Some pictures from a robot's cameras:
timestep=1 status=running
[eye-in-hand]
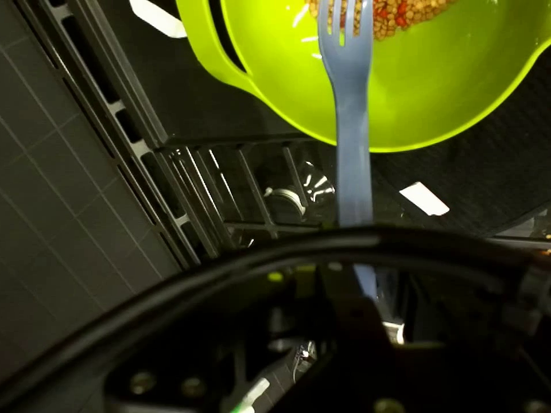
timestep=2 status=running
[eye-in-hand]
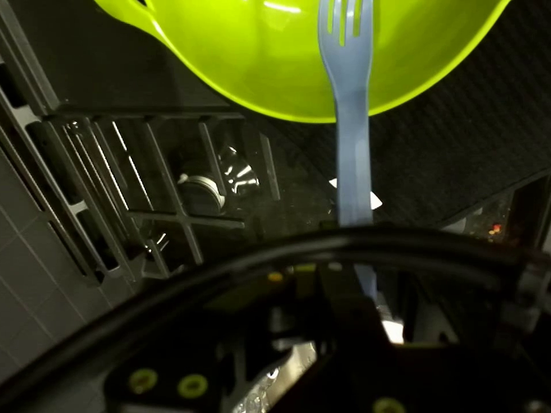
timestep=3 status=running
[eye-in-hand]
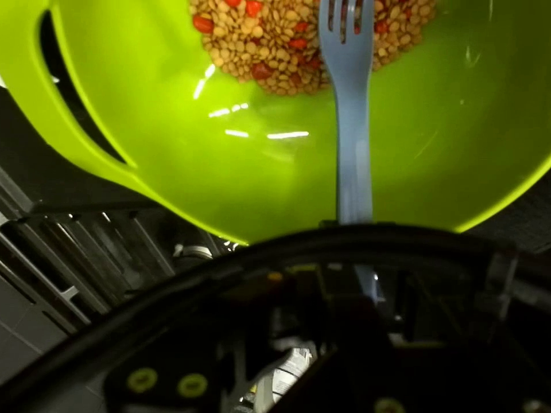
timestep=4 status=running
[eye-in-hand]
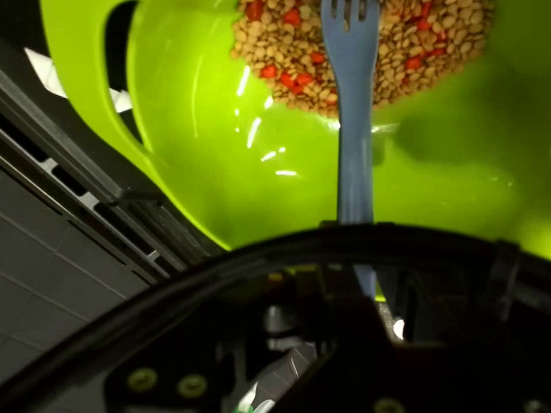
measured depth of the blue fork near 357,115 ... 158 millimeters
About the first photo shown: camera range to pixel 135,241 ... 618 millimeters
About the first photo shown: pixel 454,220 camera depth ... 401 millimeters
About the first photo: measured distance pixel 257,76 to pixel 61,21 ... 279 millimeters
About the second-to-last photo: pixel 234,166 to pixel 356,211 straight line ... 101 millimeters
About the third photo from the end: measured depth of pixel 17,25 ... 377 millimeters
